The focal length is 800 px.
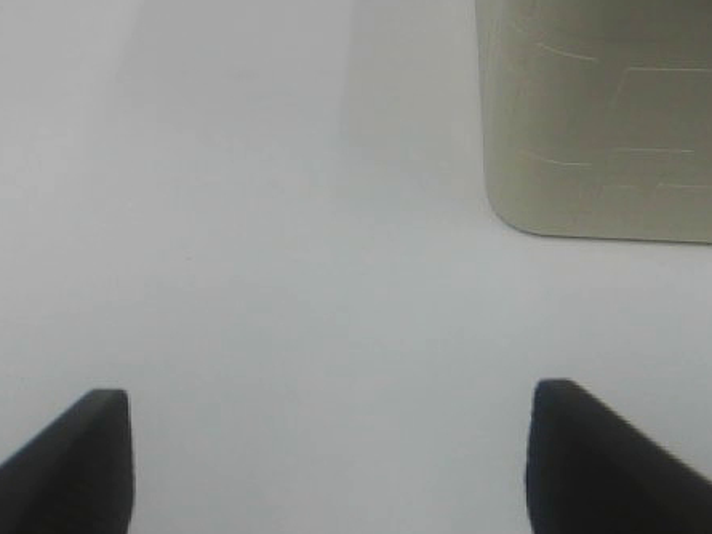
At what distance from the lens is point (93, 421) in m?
0.10

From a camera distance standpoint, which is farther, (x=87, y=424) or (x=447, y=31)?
(x=447, y=31)

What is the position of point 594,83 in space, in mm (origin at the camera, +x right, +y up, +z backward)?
(104, 80, -352)

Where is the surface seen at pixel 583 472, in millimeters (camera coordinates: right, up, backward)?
(28, -25, -102)

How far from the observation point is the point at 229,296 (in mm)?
431

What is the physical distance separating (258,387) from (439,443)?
0.301ft

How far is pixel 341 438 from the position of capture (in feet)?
1.25

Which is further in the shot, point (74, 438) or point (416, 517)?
point (416, 517)

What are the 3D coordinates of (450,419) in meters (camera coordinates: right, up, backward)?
(0.045, -0.073, -0.388)

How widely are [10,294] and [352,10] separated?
0.32 meters

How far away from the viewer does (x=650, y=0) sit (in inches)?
12.26

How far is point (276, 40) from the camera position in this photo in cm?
56.5

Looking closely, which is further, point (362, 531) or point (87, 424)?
point (362, 531)

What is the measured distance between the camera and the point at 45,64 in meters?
0.55

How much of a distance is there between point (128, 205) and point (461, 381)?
220mm

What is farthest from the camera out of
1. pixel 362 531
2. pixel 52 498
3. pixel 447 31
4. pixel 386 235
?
pixel 447 31

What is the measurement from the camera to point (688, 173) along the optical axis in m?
0.40

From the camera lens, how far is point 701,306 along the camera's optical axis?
429 millimetres

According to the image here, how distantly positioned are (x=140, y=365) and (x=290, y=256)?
10.1 centimetres

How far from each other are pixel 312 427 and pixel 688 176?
0.722 feet

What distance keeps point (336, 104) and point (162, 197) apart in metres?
0.13

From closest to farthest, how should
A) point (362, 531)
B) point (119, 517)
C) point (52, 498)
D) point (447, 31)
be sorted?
point (52, 498), point (119, 517), point (362, 531), point (447, 31)

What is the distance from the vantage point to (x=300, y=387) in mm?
398
